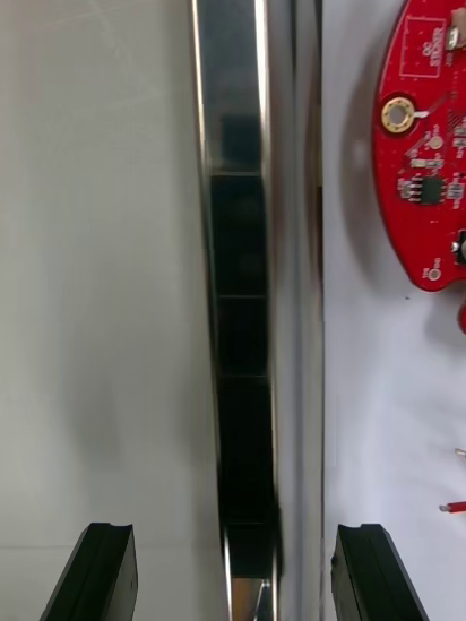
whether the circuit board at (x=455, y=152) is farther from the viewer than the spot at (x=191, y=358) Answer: No.
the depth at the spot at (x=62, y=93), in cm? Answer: 9.9 centimetres.
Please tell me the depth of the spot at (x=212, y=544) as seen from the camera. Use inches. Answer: 4.9 inches.
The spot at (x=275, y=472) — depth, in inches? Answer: 3.3 inches.
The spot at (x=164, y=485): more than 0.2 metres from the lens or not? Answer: No.
